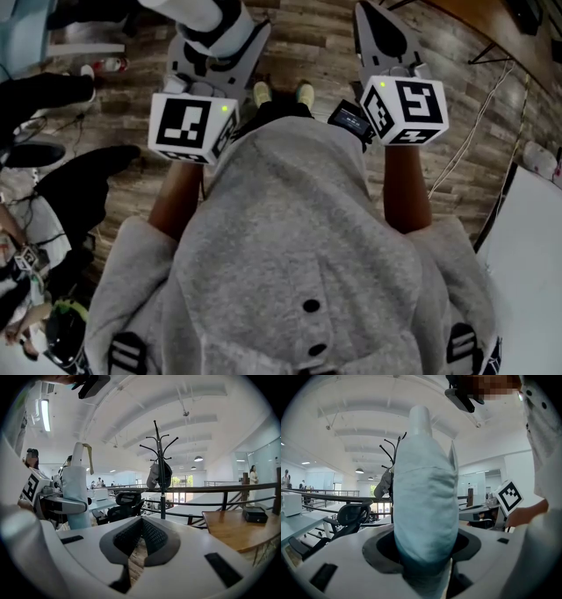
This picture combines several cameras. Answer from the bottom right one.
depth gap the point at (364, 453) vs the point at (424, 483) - 3.4m
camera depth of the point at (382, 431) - 2.5m
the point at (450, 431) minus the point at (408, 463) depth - 2.4m
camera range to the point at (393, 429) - 2.5m
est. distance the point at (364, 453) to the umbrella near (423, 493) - 5.4m
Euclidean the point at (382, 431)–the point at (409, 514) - 4.1m
